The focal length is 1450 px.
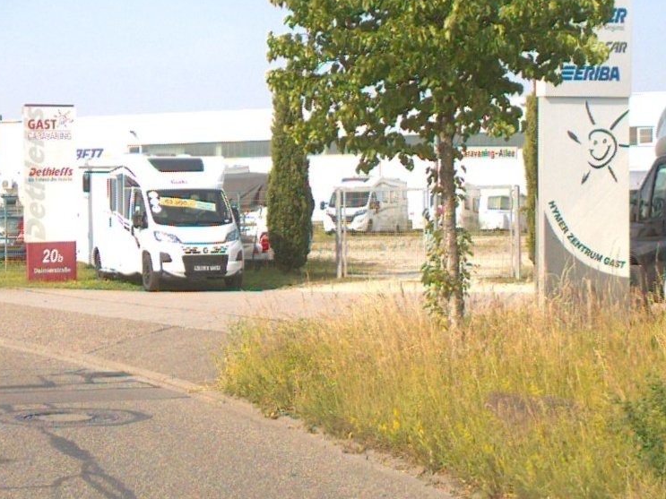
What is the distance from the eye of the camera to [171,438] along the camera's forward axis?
34.7 feet

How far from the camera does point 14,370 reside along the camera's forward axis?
15.7 metres

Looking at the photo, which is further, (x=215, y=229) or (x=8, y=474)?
(x=215, y=229)

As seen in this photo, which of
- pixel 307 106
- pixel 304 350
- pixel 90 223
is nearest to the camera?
pixel 307 106

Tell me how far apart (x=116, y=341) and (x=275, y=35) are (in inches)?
302

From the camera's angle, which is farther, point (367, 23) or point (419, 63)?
point (367, 23)

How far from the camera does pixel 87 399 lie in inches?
513

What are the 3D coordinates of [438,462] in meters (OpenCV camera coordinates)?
(0.64, 1.25, 9.07)

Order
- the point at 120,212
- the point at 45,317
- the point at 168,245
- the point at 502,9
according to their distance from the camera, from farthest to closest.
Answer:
1. the point at 120,212
2. the point at 168,245
3. the point at 45,317
4. the point at 502,9

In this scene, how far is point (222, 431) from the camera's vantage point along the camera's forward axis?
36.1ft

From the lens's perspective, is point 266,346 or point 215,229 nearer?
point 266,346

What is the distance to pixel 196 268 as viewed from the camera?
29404 millimetres

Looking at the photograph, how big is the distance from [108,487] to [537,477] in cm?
246

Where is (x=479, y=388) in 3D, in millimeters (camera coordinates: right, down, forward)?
(917, 836, 9360)

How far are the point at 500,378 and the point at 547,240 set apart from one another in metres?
8.03

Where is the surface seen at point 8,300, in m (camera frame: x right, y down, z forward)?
(-6.42, 0.97, 28.29)

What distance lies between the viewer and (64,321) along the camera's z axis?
2229 cm

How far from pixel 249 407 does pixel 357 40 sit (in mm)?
3296

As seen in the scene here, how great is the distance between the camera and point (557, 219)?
698 inches

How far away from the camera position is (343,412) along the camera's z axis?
428 inches

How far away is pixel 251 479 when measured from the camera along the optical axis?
348 inches

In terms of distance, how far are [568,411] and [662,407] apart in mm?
1986

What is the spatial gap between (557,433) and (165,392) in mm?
6036
